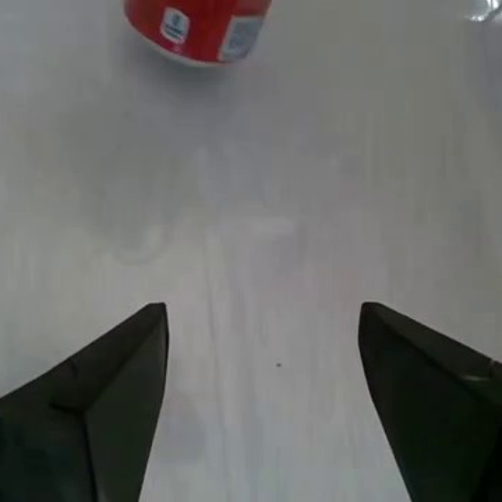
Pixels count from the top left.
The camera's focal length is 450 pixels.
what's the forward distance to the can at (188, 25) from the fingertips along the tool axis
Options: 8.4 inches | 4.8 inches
4.8 inches
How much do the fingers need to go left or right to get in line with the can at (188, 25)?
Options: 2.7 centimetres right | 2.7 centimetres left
2.7 centimetres left
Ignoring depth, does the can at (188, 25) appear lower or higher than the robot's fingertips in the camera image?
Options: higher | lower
higher
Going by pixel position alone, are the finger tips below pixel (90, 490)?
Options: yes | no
no
